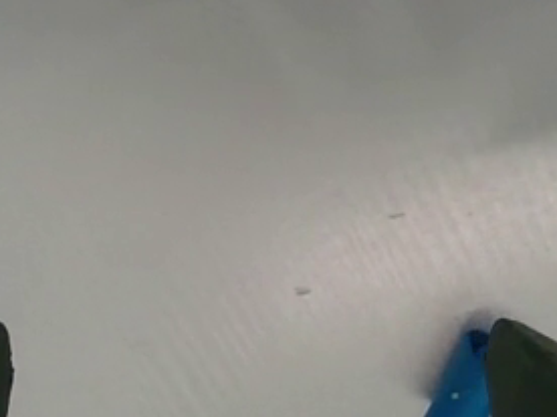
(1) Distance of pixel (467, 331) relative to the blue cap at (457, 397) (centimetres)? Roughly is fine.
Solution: Around 2 centimetres, point to point.
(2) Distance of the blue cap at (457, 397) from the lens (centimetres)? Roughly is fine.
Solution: I'd say 21 centimetres.
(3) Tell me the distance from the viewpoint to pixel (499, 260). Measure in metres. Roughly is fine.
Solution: Roughly 0.20 metres.
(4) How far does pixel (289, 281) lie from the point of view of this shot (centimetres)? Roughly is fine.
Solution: I'd estimate 22 centimetres.
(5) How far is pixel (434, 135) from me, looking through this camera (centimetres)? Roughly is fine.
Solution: About 19 centimetres.
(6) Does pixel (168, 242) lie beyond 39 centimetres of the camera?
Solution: no
